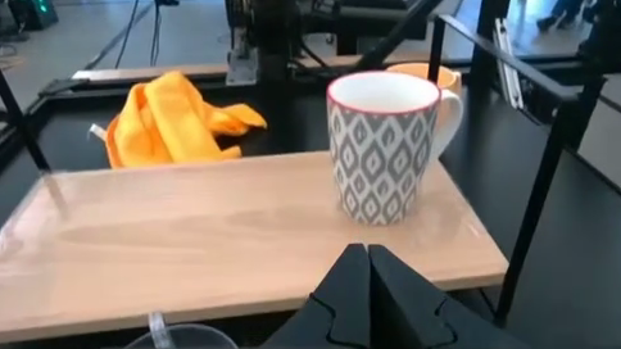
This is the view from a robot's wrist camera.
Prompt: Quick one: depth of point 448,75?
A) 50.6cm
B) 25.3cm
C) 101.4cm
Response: A)

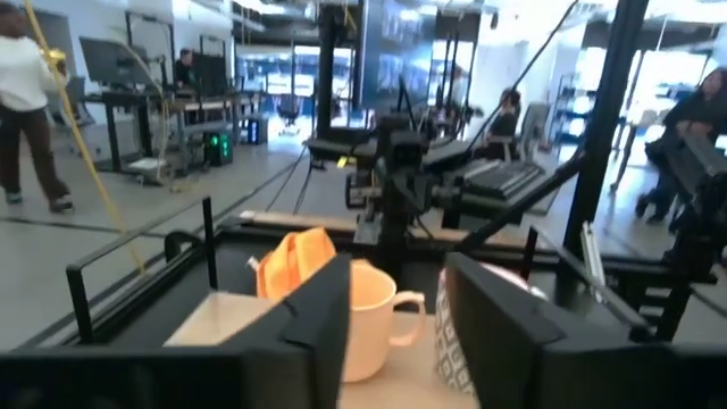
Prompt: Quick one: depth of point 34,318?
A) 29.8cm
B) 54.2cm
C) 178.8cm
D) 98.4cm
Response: C)

